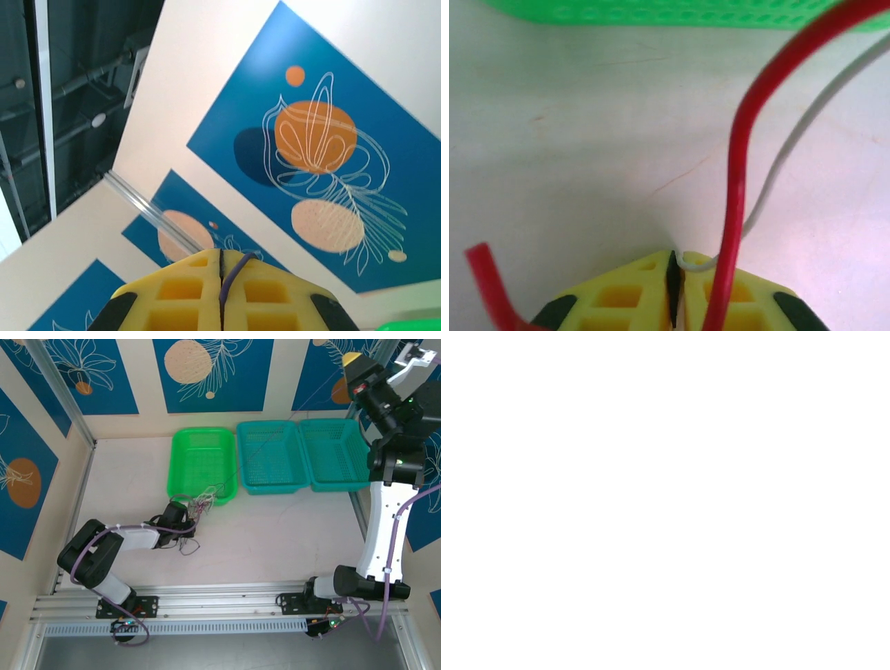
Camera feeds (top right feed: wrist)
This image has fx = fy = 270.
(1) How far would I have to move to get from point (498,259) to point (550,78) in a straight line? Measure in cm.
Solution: Around 5.6 centimetres
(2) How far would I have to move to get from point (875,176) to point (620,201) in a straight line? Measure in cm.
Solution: Around 11.6 centimetres
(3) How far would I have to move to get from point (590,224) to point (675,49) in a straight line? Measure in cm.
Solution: Around 6.8 centimetres
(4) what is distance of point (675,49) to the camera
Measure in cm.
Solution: Around 9.9 centimetres
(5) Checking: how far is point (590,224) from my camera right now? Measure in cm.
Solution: Around 8.4 centimetres
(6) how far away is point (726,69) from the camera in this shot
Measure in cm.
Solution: Around 10.5 centimetres
